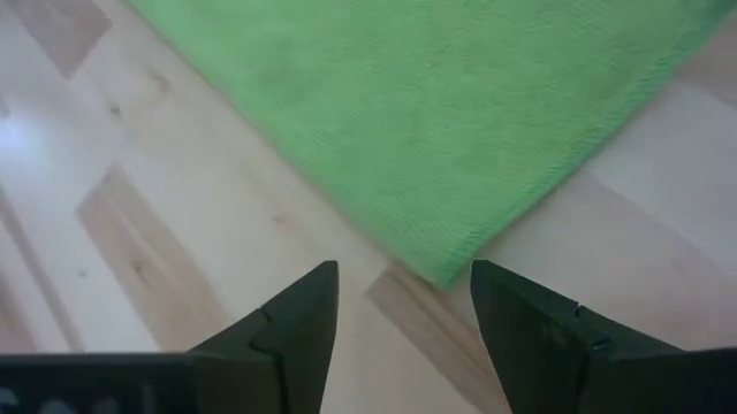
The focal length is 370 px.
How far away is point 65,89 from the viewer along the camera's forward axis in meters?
0.227

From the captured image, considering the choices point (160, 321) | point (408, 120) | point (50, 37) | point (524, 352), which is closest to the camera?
point (524, 352)

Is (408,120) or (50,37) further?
(50,37)

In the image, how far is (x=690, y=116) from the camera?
0.401 ft

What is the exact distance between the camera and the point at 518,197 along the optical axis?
0.135m

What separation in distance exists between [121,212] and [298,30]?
131mm

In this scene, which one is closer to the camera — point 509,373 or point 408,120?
point 509,373

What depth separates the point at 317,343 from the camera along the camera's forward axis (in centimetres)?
7.8

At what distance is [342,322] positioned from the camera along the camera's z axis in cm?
14.7

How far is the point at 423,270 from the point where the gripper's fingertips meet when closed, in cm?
3.3

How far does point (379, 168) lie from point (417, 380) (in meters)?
0.082

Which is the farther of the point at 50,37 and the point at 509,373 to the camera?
the point at 50,37

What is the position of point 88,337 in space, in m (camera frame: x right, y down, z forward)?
(-0.142, 0.065, 0.187)

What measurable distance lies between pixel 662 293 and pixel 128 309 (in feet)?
0.728

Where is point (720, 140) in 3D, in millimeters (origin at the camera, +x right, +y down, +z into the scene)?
(112, -22, 119)

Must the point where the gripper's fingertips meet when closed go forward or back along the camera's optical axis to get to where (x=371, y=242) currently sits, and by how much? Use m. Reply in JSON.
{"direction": "forward", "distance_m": 0.040}

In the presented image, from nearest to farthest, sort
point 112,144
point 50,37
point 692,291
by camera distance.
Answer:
1. point 692,291
2. point 112,144
3. point 50,37

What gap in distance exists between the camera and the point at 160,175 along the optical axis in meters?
0.190

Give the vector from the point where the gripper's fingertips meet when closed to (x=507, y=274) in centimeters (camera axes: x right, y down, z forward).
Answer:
(2.4, -0.2, -1.6)

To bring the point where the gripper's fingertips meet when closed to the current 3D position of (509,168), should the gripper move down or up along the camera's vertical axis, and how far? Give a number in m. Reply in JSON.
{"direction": "up", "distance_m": 0.033}

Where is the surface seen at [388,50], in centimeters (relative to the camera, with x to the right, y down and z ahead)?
(0.8, -6.9, 16.1)

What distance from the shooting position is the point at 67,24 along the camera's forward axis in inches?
9.34

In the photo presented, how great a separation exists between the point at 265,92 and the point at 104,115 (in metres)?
0.107

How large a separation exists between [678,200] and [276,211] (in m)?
0.148

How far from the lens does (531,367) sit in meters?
0.075

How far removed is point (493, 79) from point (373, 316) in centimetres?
10.3

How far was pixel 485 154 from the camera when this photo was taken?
0.141 meters
